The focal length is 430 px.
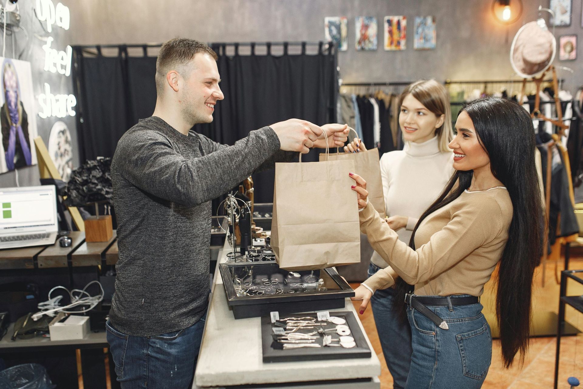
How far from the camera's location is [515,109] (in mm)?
1332

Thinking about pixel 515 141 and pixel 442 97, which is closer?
pixel 515 141

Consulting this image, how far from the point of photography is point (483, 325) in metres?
1.39

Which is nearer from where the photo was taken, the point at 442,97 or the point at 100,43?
the point at 442,97

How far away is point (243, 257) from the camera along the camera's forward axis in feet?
6.13

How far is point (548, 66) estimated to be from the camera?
333cm

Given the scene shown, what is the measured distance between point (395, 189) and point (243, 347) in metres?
1.22

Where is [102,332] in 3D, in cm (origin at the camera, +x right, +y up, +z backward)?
(-96, -70, -217)

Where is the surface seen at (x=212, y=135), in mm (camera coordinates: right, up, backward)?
(-768, 569, -4160)

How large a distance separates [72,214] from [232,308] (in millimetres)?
2234

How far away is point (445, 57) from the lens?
580cm

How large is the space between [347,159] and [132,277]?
32.6 inches

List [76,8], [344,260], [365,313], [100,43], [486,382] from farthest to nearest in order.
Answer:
[100,43], [76,8], [365,313], [486,382], [344,260]

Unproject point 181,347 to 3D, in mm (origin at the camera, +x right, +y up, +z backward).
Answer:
(-368, -512, -1433)

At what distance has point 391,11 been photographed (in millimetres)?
5676

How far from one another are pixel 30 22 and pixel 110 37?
2.57m

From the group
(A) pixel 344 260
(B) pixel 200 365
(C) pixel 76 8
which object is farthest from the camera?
(C) pixel 76 8

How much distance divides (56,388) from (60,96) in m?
2.34

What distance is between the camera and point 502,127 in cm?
132

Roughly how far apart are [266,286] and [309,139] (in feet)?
1.76

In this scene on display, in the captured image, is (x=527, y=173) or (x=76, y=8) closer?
(x=527, y=173)

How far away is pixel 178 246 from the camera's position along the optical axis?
4.56 ft

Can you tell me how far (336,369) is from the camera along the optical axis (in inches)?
42.3
